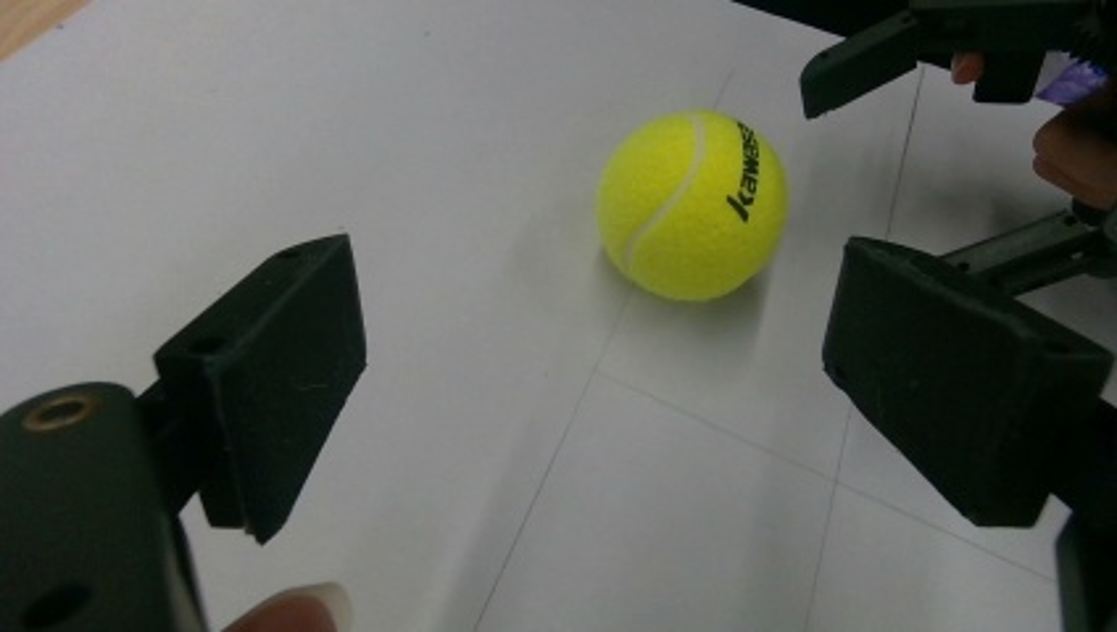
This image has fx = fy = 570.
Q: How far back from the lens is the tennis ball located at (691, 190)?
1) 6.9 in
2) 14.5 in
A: 1) 6.9 in
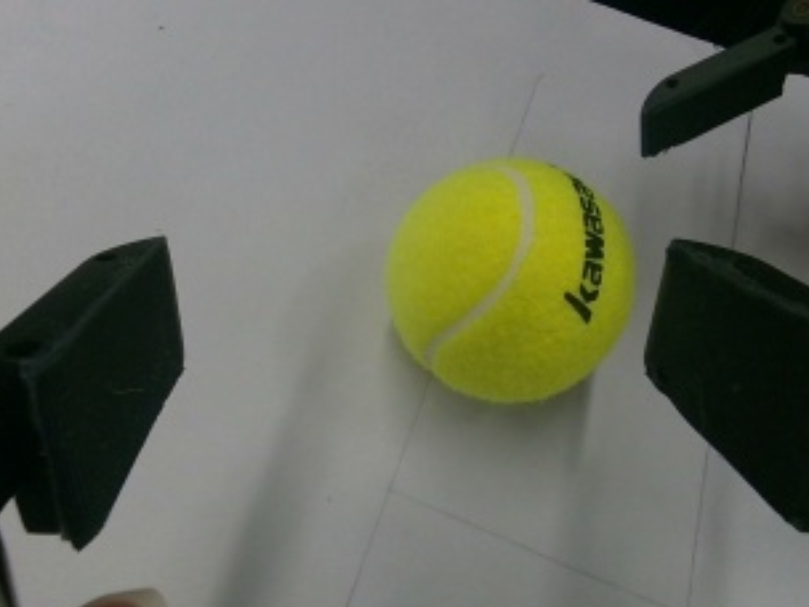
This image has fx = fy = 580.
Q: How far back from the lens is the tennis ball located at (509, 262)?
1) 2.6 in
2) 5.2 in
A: 2) 5.2 in
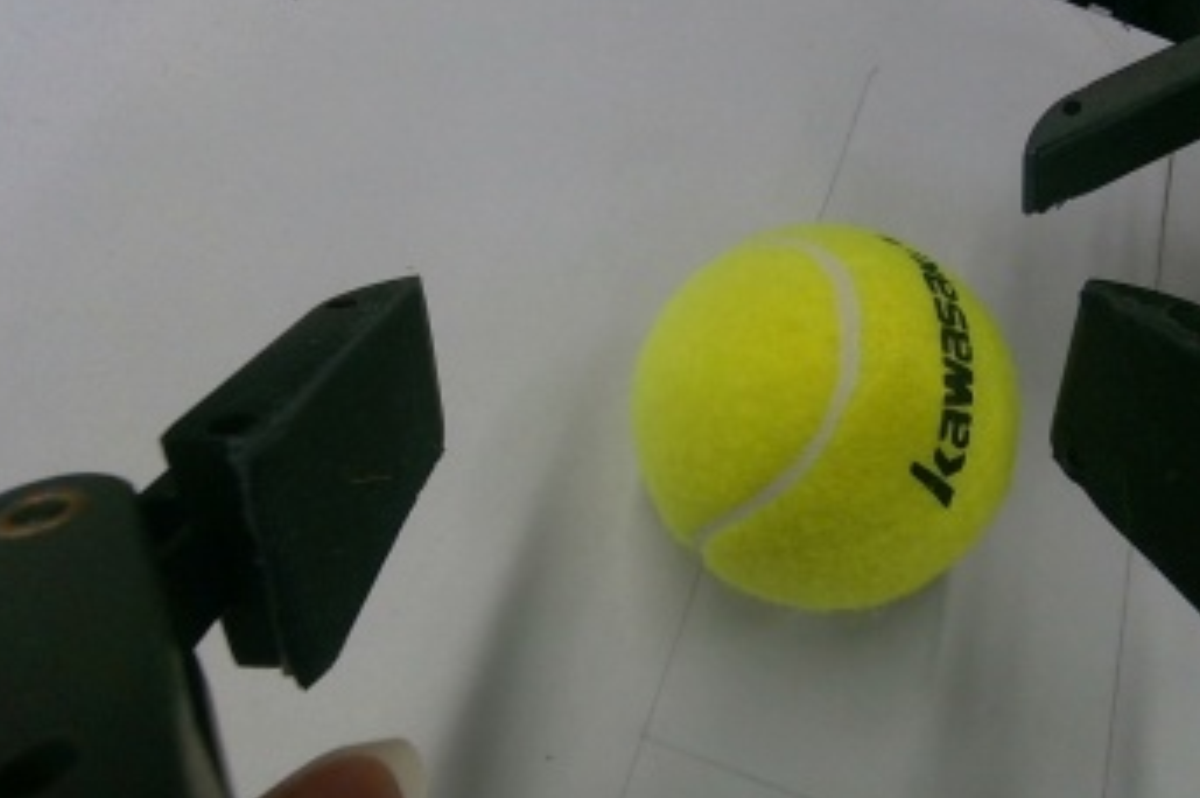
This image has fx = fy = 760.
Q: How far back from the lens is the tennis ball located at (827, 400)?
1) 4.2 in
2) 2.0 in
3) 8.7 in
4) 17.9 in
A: 1) 4.2 in
